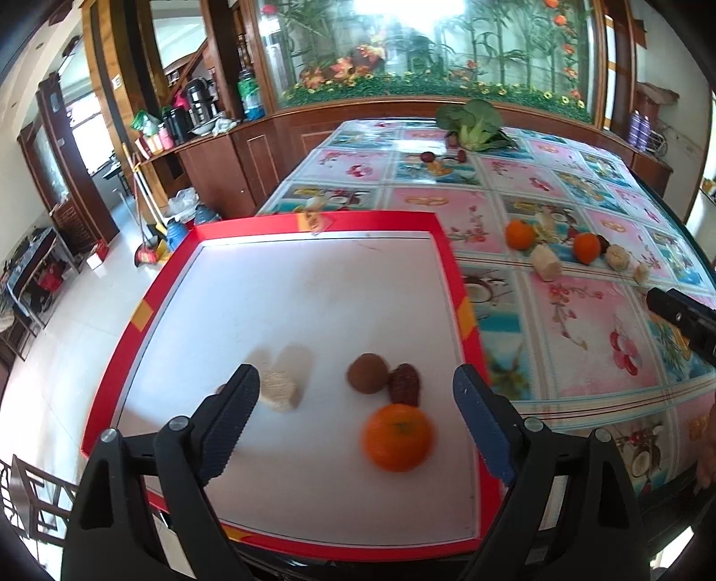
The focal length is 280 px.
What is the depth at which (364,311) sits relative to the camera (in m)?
0.200

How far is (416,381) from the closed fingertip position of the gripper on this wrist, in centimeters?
3.9

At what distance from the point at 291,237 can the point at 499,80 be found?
1388mm

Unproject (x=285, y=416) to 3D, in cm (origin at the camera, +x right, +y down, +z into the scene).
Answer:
(-4.1, 7.1, 14.7)

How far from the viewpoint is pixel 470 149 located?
1.389 ft

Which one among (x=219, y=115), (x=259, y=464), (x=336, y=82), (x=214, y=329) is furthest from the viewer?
(x=219, y=115)

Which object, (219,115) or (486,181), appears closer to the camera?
(486,181)

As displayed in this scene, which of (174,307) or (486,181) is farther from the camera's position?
(486,181)

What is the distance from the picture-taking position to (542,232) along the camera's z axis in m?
0.253

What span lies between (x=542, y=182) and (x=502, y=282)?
26.6cm

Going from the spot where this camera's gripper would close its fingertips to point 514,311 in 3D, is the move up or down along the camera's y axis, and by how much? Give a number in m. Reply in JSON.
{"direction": "up", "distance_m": 0.022}

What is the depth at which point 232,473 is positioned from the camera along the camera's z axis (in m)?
0.122

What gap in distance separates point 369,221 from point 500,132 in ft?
1.247

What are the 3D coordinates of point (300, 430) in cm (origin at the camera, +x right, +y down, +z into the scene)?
(-3.1, 7.7, 14.1)

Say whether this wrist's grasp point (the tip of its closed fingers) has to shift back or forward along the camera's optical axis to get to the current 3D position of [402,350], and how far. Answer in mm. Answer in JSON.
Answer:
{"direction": "forward", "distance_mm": 44}

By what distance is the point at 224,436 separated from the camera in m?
0.072

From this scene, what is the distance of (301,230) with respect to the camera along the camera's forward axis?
0.263 metres

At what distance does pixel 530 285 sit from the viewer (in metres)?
0.206

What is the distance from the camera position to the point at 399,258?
9.38 inches

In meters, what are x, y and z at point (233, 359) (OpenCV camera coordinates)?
(-0.085, 0.046, 0.177)

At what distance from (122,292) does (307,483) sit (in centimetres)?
220.7

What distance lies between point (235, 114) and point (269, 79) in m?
0.269

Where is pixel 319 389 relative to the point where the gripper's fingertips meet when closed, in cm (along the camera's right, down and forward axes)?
(-2.1, 2.2, 2.8)

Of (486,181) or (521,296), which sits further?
(486,181)

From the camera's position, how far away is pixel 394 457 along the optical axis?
0.105 metres

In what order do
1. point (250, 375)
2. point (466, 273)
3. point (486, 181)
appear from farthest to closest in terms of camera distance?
point (486, 181), point (466, 273), point (250, 375)

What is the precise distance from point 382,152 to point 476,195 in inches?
8.17
